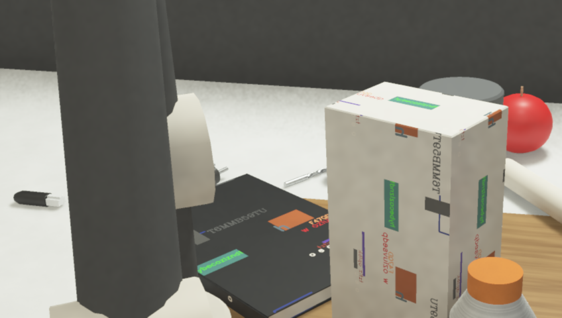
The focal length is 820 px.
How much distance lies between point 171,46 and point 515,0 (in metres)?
0.50

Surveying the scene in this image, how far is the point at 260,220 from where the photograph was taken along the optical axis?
72.7 centimetres

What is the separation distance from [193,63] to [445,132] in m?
0.79

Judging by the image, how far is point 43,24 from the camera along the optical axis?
4.239ft

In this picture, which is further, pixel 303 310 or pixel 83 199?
pixel 303 310

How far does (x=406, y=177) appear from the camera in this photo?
19.74 inches

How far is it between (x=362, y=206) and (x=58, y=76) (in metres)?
0.22

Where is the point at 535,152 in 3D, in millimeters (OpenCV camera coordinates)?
(271, -7, 872)

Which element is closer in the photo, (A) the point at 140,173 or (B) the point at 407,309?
(A) the point at 140,173

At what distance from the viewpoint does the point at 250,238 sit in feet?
2.29

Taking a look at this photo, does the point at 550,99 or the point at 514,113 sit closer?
the point at 514,113

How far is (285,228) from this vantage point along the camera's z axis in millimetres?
710

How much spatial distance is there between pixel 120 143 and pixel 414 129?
179mm

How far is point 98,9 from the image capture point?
0.41 metres

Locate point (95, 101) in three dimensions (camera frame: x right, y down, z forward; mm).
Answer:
(-91, -29, 402)

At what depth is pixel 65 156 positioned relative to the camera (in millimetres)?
417

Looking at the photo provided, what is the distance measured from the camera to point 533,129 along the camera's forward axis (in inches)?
32.98

